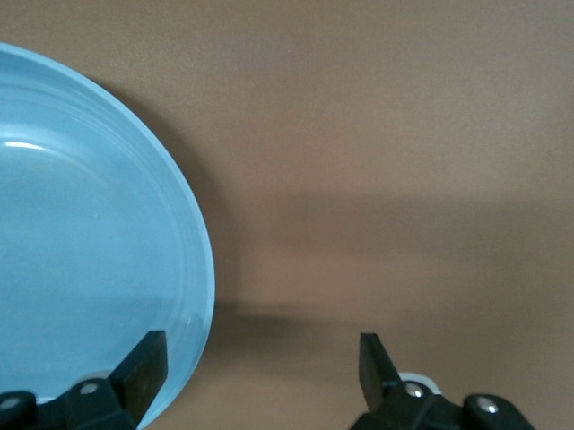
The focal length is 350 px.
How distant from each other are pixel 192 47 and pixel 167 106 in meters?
0.029

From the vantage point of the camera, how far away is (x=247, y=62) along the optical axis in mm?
159

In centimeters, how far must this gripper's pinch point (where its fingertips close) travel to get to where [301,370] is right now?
4.2

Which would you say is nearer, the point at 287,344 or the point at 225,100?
the point at 225,100

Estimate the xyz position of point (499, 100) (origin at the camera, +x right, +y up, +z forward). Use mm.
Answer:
(101, 56, 166)

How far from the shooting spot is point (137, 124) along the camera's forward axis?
143mm

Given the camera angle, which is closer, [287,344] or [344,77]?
[344,77]

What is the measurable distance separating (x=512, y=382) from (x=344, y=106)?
0.182 m

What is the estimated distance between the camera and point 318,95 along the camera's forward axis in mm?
163

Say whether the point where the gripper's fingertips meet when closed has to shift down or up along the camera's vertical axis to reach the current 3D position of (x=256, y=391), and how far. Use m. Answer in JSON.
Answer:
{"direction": "down", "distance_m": 0.039}

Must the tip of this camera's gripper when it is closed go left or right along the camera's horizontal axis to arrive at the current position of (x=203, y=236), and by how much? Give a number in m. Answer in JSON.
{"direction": "left", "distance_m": 0.027}

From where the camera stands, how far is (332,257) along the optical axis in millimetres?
179

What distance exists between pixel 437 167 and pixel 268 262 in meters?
0.097

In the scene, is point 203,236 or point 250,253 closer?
point 203,236

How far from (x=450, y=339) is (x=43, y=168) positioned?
0.225 meters

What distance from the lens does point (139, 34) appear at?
15.6 centimetres

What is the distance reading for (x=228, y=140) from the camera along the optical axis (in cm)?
16.6

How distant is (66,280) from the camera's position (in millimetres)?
172

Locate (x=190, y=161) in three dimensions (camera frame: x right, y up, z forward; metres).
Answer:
(-0.048, 0.026, 0.167)

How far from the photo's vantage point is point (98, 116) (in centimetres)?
15.0

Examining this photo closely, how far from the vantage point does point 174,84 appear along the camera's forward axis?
160mm

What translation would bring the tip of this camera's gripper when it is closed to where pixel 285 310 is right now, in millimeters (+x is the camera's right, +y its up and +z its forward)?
(9, 10, 20)

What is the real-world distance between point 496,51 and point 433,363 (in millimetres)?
164

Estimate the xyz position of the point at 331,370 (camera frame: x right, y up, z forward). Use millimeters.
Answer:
(23, -86, 192)

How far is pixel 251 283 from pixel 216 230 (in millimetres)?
33
